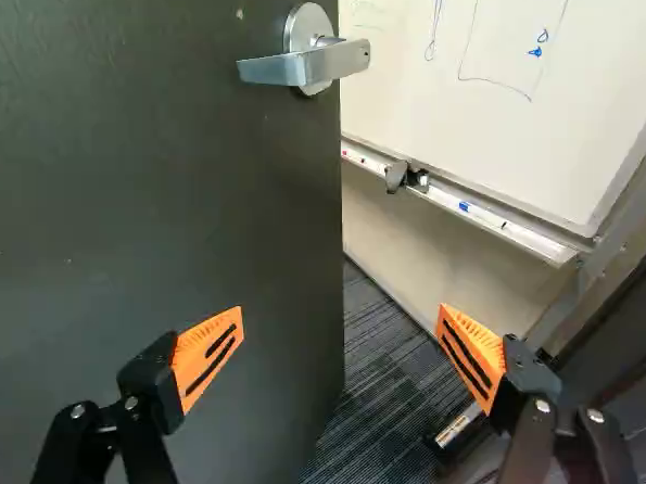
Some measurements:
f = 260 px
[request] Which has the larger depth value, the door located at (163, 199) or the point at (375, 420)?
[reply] The point at (375, 420)
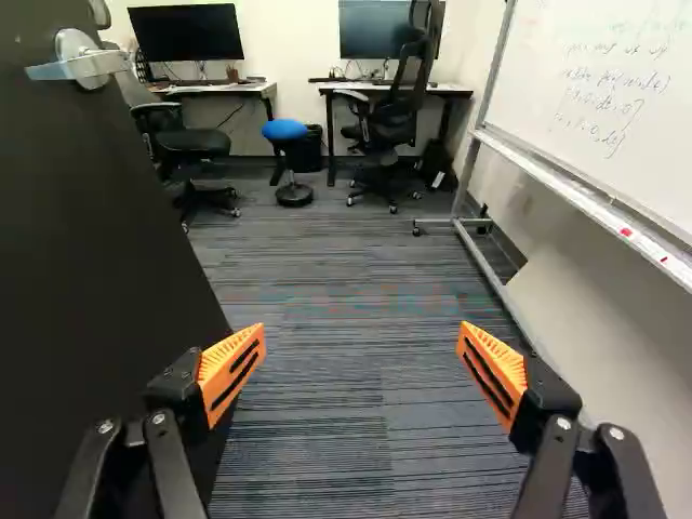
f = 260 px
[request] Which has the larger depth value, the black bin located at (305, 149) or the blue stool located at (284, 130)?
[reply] The black bin
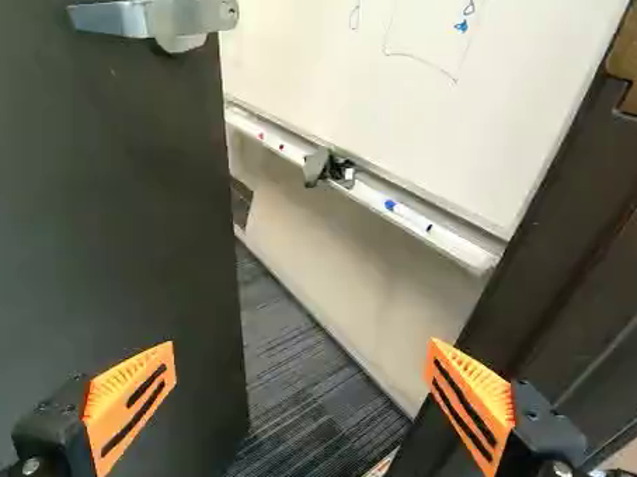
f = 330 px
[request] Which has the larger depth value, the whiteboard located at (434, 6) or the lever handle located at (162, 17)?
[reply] The whiteboard
